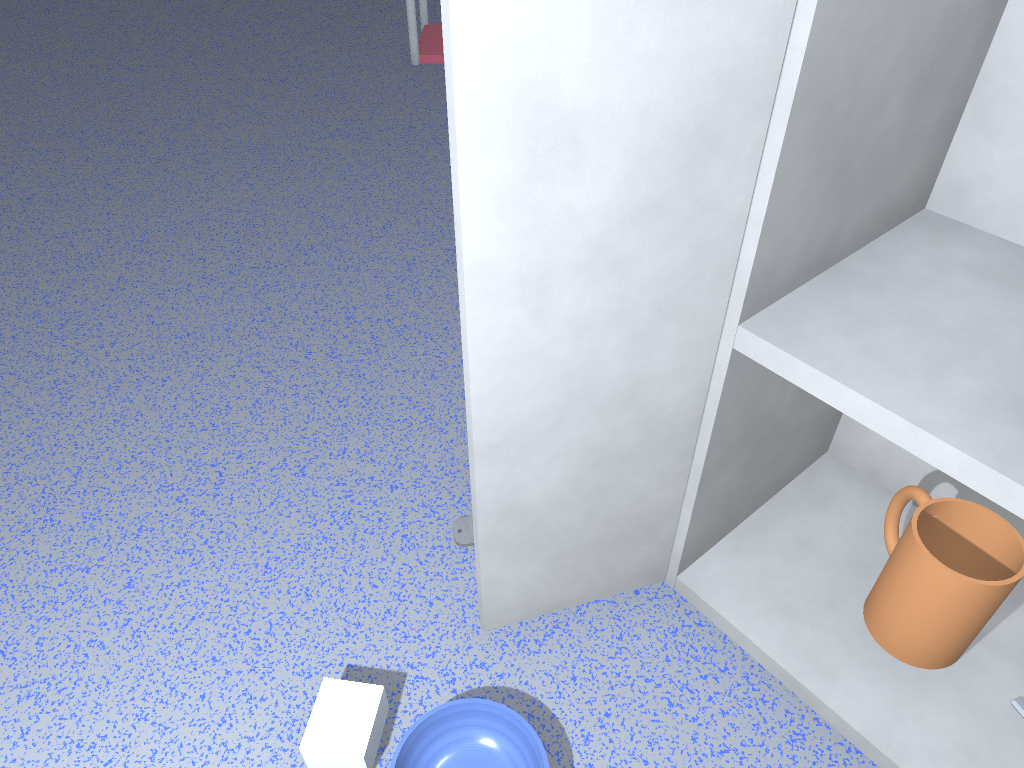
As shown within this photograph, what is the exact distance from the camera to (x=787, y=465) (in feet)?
1.988

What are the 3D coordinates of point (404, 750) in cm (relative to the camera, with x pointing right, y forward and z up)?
(-6.7, 46.5, -22.8)

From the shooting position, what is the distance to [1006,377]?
0.375 meters

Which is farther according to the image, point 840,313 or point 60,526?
point 60,526

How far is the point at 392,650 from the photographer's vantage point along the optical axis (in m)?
0.540

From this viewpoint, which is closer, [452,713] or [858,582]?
[452,713]

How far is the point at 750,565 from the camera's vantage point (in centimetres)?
57.4

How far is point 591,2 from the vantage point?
281mm

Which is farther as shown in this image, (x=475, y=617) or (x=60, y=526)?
(x=60, y=526)

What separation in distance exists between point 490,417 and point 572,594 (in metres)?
0.207

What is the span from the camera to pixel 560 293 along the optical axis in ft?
1.201

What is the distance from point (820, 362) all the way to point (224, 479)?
508 millimetres

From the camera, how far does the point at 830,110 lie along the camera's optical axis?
0.353 meters

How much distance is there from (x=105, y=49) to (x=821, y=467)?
1614 mm

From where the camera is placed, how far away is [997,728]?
48.1cm

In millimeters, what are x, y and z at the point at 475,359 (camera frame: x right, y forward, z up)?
(-18, 377, 12)

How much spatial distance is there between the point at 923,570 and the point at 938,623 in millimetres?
42
